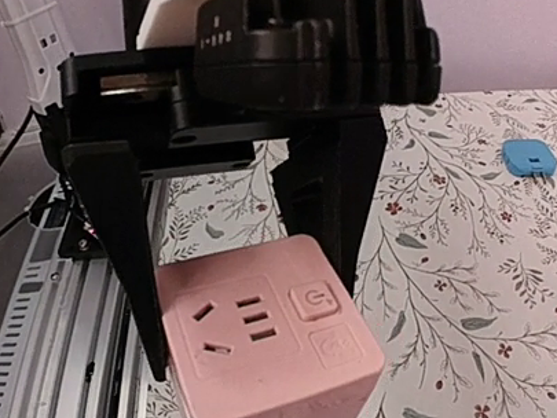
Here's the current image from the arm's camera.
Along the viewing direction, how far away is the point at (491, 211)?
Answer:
47.7 cm
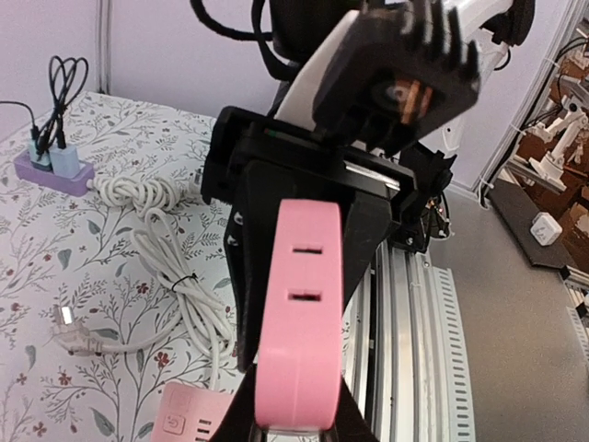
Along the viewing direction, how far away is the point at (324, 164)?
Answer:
12.9 cm
